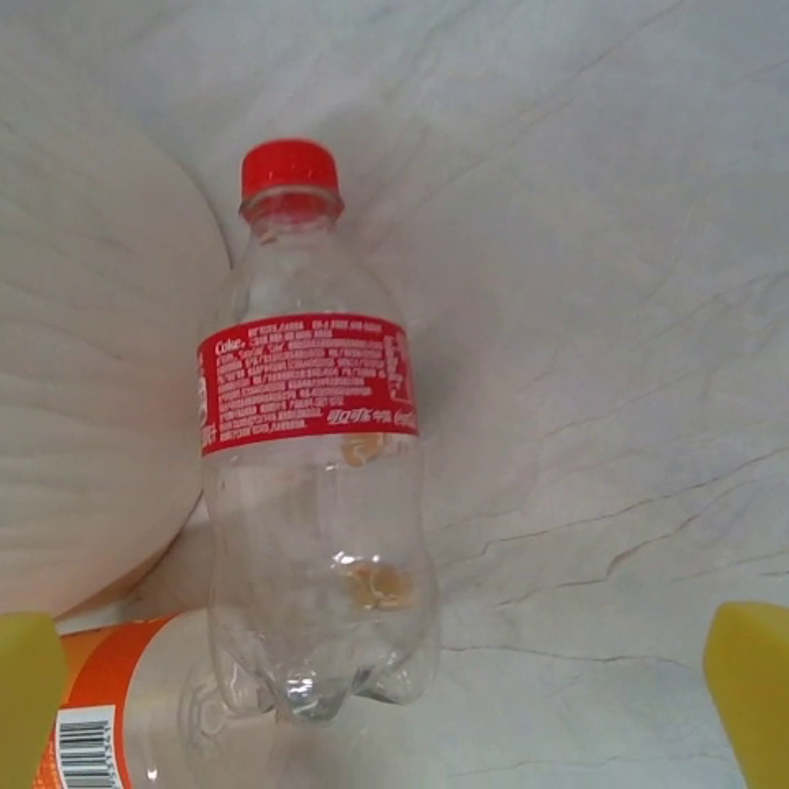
> Please say if the bin located at <0, 395> is on the left or right of the tool. Tell me briefly.
Left, as far as I can tell.
> How far should the hand move laterally to line up with the red-capped bottle located at <313, 493>? Tell me briefly.
Maybe 1.6 centimeters left.
> How far past the fingertips, in the pointing direction, is the bin located at <0, 395>? Tell me briefly.
Around 7.1 centimeters forward.
> Quick check: fingertips to the red-capped bottle located at <313, 493>, along the approach axis, how far? Tell me briefly.
7.0 centimeters in the pointing direction.
